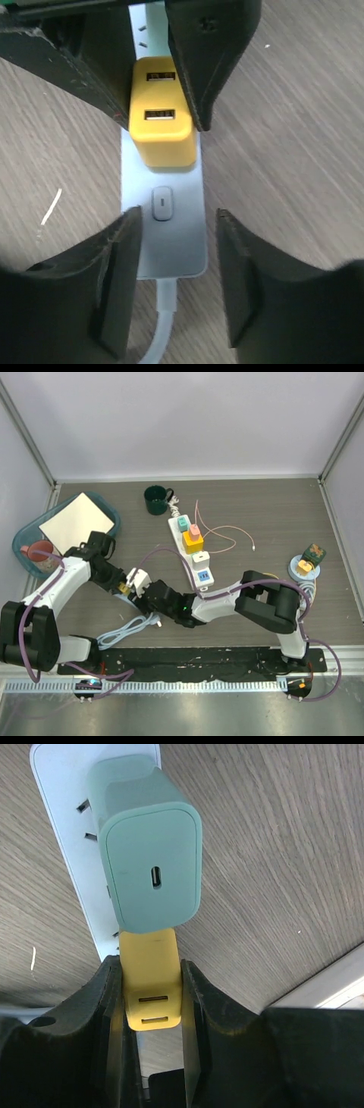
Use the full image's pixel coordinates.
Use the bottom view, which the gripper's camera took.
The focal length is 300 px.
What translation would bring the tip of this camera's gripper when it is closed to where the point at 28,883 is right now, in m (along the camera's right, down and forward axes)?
(-0.066, -0.042, 0.003)

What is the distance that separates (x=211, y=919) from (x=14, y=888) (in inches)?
4.93

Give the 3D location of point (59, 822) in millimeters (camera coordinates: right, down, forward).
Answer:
(-56, -47, 132)

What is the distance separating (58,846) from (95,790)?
48mm

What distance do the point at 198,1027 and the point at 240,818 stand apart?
4.86 inches

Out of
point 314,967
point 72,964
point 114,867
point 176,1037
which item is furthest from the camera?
point 176,1037

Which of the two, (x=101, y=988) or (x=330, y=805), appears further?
(x=330, y=805)

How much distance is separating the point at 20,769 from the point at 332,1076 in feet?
0.46

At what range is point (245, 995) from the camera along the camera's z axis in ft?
1.01

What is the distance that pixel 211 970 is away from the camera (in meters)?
0.26

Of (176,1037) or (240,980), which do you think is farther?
(176,1037)

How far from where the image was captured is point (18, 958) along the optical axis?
0.19 metres

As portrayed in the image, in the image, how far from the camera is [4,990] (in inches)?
8.04

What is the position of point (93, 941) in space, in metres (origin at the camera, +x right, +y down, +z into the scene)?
(-0.059, 0.010, 0.194)

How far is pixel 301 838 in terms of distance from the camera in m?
0.18

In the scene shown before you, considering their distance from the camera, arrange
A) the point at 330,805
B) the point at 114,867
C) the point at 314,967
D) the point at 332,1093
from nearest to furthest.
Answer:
1. the point at 332,1093
2. the point at 114,867
3. the point at 330,805
4. the point at 314,967

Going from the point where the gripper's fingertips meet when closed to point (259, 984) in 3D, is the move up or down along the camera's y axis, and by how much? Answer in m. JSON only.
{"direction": "down", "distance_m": 0.039}

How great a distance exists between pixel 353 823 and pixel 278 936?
3.86 inches

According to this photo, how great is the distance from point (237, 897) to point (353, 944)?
15.5 cm

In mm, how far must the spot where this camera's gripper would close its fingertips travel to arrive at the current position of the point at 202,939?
82

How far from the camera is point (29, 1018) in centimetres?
22.5

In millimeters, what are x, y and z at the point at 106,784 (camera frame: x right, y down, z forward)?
(-26, -49, 100)

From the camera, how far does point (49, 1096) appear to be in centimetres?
4.4

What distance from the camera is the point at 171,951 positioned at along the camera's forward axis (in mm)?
127

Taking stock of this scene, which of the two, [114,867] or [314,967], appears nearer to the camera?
[114,867]

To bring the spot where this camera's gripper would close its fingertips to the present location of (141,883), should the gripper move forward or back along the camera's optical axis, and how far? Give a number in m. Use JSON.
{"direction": "back", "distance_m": 0.059}

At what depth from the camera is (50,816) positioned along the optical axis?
0.425 ft
